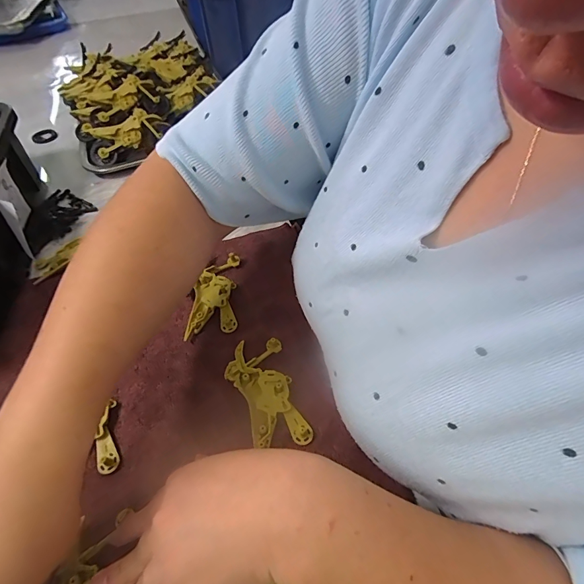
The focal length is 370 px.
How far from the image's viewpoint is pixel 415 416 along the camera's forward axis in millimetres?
201

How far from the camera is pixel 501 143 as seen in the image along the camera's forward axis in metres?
0.170

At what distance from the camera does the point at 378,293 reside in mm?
225

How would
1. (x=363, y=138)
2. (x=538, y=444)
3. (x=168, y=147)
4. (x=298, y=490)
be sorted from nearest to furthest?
(x=538, y=444) → (x=298, y=490) → (x=363, y=138) → (x=168, y=147)

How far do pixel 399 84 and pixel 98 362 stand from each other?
0.747 feet

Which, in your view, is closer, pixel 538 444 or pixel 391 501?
pixel 538 444

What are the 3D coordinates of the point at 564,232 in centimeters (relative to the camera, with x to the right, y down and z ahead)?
(10.8, -2.4, 14.8)

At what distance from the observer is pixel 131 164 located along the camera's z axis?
0.548 m

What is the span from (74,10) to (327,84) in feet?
4.654

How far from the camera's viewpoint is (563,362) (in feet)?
0.481

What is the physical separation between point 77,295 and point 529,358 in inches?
9.30

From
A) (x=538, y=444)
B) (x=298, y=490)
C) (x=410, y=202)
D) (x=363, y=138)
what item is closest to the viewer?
(x=538, y=444)

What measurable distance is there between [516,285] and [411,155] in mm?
89

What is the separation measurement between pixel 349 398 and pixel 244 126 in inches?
7.75

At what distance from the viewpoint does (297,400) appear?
1.032 feet

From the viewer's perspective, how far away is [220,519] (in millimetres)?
187

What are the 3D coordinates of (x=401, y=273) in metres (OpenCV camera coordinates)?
(0.062, -0.010, 0.209)

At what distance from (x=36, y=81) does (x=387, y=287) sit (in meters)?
1.111

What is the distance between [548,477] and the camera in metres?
0.163

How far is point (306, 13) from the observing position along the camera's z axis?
0.226 meters

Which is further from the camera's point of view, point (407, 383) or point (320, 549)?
point (407, 383)

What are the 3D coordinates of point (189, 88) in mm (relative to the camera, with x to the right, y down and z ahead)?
(-168, -335, 611)

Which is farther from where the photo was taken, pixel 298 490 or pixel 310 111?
pixel 310 111
